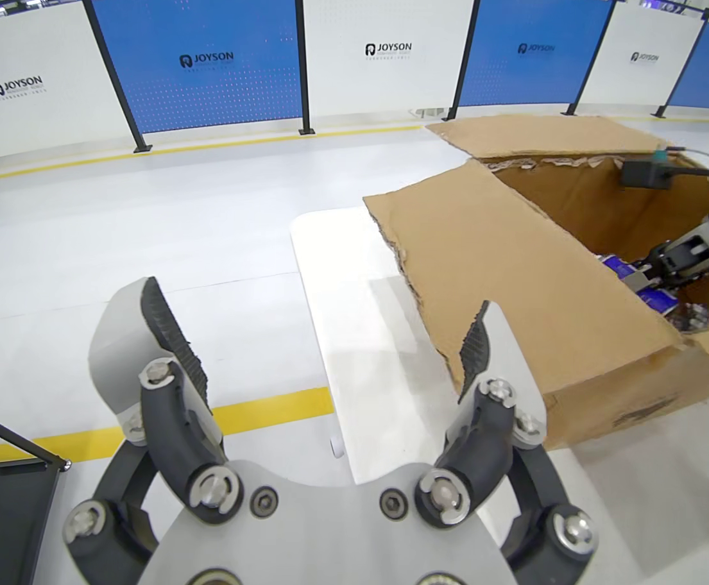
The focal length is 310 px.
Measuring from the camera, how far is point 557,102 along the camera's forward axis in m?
3.195

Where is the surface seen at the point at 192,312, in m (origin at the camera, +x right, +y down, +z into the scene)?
(-0.676, 0.082, 1.221)

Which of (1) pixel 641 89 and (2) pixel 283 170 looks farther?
(1) pixel 641 89

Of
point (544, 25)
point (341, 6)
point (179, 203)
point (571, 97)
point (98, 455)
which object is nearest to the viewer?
point (98, 455)

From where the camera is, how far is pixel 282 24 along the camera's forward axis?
2.132 m

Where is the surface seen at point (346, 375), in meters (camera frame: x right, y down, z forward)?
(-0.008, 0.084, 0.312)

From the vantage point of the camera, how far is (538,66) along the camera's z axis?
287.6 cm

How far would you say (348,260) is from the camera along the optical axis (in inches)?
17.37

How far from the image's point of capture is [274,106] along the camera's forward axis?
8.221 ft

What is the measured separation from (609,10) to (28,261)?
4.861 metres

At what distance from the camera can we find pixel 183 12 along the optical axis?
6.209 ft

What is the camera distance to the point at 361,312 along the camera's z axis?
37.3cm

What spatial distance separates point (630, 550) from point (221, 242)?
1669mm

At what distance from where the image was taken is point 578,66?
9.745ft

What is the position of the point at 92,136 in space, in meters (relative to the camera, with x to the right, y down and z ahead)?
(-2.120, -1.275, 2.199)

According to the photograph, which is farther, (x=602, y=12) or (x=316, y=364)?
(x=602, y=12)

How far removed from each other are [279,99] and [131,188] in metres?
1.404

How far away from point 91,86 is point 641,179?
10.309ft

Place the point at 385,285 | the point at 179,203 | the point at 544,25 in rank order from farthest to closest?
1. the point at 544,25
2. the point at 179,203
3. the point at 385,285

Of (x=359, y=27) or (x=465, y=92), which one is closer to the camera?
(x=359, y=27)

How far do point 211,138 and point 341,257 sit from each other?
8.982ft

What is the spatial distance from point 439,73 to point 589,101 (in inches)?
73.16

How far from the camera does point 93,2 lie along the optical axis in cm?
168.0
